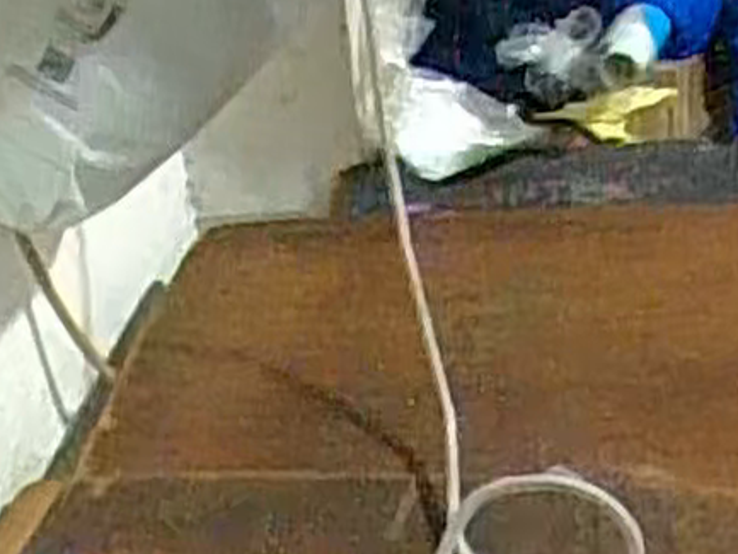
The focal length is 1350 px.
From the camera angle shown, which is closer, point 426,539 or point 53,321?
point 426,539

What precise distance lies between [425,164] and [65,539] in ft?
1.509

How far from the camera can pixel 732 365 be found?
898 millimetres

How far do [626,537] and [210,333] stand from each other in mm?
376

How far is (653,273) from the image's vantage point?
992 millimetres

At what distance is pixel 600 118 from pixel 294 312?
0.383 meters

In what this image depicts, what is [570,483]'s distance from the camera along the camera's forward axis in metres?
0.716

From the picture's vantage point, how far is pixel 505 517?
28.61 inches

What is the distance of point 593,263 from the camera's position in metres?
1.018

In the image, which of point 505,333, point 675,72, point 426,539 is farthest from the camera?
point 675,72

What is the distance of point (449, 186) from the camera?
1.140 m

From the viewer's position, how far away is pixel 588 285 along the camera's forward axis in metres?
0.998

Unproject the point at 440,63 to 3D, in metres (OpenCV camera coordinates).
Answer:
(0.064, -0.190, 1.191)

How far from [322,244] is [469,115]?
206mm

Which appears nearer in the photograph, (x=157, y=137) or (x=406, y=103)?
(x=157, y=137)

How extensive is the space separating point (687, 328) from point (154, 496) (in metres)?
0.378

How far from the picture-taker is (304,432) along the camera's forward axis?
2.965 feet

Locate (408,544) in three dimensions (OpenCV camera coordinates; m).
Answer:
(0.024, 0.164, 0.833)

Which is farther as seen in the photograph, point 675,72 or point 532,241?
point 675,72

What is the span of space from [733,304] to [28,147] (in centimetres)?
49.2

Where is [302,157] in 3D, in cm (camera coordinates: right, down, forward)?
(-5.9, -10.7, 120.4)

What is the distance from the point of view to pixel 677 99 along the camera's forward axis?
3.908 ft

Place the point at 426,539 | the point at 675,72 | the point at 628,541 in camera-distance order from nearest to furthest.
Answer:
the point at 628,541
the point at 426,539
the point at 675,72
